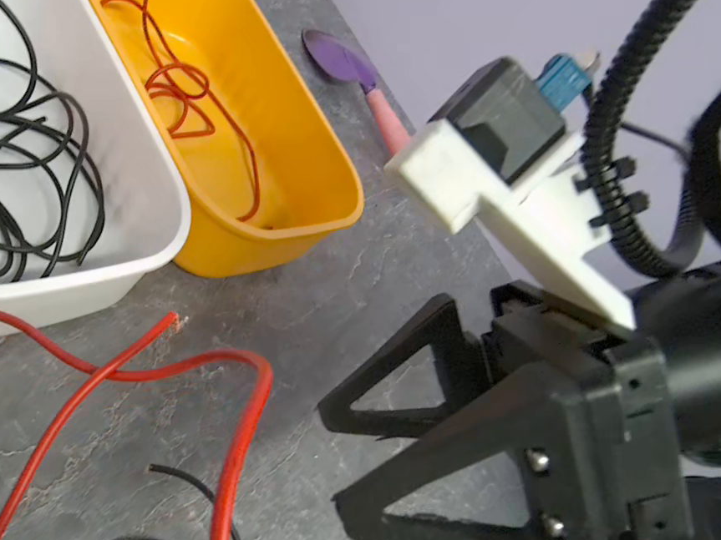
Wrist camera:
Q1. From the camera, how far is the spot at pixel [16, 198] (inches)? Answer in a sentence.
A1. From where the picture was taken, the spot at pixel [16, 198] is about 11.6 inches away.

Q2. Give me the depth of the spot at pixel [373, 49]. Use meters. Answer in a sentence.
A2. Measured from the camera, the spot at pixel [373, 49] is 0.809 meters away.

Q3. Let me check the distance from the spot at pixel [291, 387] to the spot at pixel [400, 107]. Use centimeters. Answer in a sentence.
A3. The real-world distance between the spot at pixel [291, 387] and the spot at pixel [400, 107] is approximately 44.6 centimeters.

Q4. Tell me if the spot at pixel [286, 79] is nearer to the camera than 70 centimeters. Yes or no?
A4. Yes

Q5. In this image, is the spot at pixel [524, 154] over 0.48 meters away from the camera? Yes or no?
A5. No

